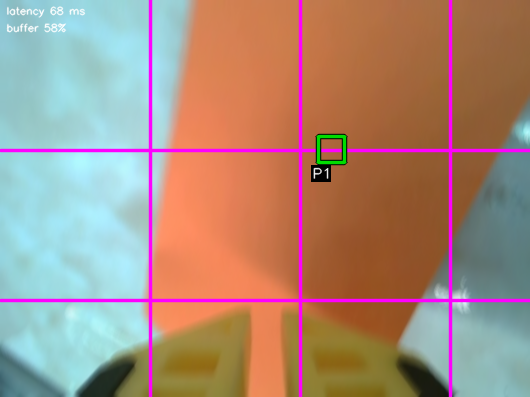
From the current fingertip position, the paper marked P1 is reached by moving 1.9 cm to the right, 4.4 cm up and 2.6 cm forward.
